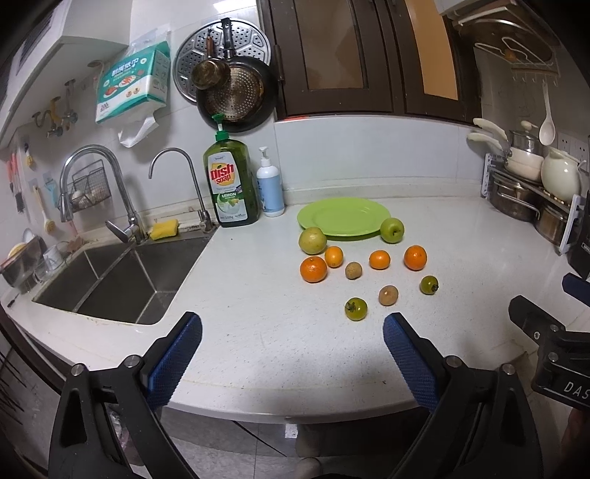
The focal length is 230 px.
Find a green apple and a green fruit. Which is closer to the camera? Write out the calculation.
Green apple: pixel (392, 228), depth ~ 40.1 cm
Green fruit: pixel (355, 308), depth ~ 26.8 cm
Depths: 26.8 < 40.1
Answer: green fruit
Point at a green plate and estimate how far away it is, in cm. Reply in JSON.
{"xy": [339, 217], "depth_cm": 54.4}
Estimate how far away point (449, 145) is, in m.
0.540
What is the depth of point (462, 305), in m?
0.256
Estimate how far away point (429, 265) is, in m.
0.347
